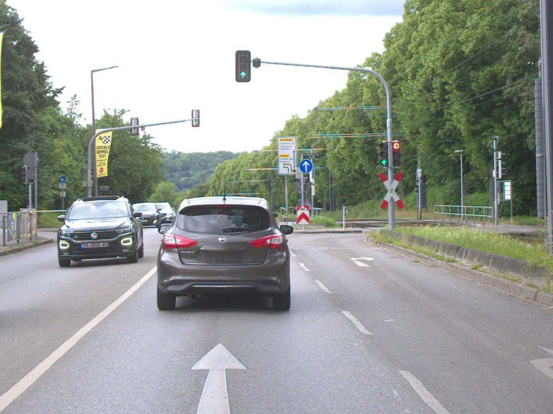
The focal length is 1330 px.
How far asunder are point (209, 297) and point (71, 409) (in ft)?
24.5

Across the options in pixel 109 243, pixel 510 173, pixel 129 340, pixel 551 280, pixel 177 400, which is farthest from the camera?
pixel 510 173

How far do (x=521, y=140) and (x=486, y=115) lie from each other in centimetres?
353

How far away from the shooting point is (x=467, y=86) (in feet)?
231

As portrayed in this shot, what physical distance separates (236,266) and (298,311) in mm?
1117

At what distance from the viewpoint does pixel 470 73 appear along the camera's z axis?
70366 mm

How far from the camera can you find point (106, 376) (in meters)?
11.2

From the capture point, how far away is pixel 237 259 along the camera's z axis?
54.3 ft

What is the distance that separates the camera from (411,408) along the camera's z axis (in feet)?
31.0

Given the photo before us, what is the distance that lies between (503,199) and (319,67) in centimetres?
3205

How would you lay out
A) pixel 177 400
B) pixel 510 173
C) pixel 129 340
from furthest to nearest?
pixel 510 173
pixel 129 340
pixel 177 400

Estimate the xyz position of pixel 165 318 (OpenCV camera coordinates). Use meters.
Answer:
(-1.38, 1.38, 16.43)

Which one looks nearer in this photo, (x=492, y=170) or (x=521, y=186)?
(x=521, y=186)

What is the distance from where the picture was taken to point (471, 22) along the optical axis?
235ft

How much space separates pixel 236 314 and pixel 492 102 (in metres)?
56.9

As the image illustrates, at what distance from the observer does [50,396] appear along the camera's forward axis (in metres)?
9.96

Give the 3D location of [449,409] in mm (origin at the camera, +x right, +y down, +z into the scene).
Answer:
(1229, 1429, 9445)

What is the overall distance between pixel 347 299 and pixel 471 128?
2192 inches

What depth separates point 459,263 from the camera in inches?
1091

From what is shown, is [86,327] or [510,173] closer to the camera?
[86,327]

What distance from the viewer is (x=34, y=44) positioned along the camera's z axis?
70708 mm

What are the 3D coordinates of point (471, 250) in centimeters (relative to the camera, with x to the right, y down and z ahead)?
(422, 95, 2875)

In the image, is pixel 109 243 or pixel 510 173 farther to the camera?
pixel 510 173
